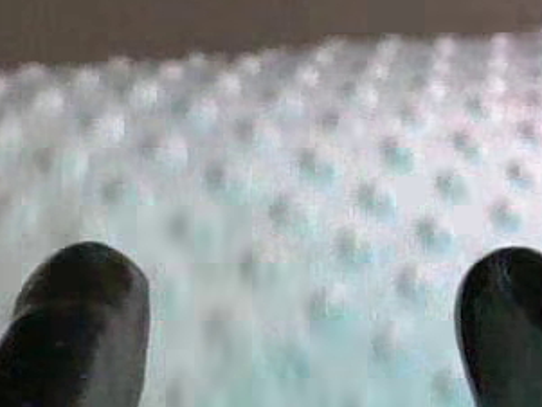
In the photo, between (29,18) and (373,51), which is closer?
(373,51)

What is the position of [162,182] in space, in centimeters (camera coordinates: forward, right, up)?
(18.2, -2.7, 0.5)

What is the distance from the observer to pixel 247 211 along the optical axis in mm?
184

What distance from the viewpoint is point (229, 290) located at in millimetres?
175

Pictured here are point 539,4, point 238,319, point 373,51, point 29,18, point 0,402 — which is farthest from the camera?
point 539,4

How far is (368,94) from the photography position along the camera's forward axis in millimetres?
214

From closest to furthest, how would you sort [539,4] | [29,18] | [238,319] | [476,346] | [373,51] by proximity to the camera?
[476,346], [238,319], [373,51], [29,18], [539,4]

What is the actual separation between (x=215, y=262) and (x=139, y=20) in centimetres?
20.7

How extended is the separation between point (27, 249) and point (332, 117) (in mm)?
89

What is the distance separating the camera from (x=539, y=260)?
0.097 metres

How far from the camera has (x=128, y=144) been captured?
18.5 centimetres

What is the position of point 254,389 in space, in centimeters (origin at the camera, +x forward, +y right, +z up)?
(16.9, -0.4, -4.4)

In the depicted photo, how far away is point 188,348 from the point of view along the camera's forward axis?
0.551 ft

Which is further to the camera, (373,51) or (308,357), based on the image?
(373,51)

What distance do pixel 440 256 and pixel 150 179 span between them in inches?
3.15

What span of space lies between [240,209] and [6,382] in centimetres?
11.9

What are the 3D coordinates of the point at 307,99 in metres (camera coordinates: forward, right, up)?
(0.205, 0.010, 0.028)

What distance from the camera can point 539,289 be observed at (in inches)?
3.52

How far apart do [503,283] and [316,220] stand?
95 millimetres

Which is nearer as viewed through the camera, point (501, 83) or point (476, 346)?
point (476, 346)

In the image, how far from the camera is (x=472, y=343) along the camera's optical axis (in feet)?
0.341

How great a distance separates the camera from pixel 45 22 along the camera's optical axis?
33.0 cm

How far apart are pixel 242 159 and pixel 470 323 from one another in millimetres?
97
